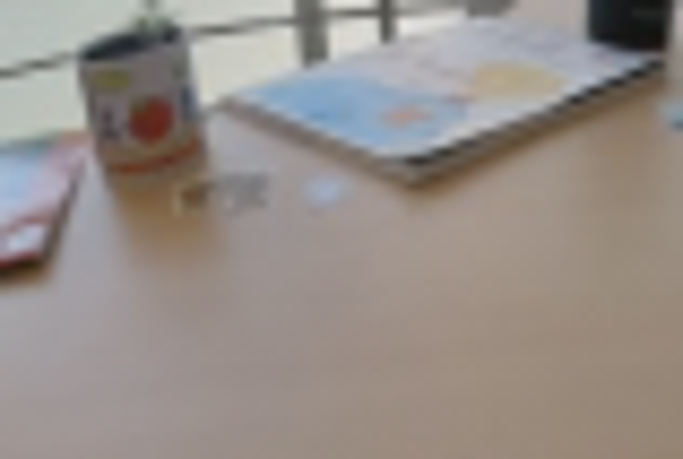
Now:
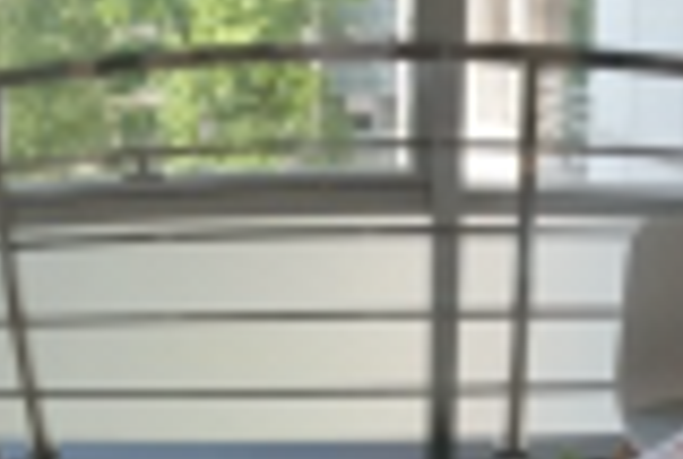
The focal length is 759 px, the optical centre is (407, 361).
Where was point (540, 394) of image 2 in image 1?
hidden
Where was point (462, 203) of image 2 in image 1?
out of view
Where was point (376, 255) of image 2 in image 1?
out of view
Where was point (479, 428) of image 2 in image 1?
hidden
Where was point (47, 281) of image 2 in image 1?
out of view
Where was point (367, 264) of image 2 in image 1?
out of view
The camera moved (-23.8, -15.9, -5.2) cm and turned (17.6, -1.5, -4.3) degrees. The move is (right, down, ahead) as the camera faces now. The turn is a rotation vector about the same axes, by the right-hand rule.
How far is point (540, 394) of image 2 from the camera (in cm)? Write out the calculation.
Same point in image 1: hidden, so can't triangulate
Depth by eye ≈ 195.1 cm
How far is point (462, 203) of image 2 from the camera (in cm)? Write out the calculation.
Same point in image 1: out of view, so can't triangulate
Depth by eye ≈ 180.5 cm
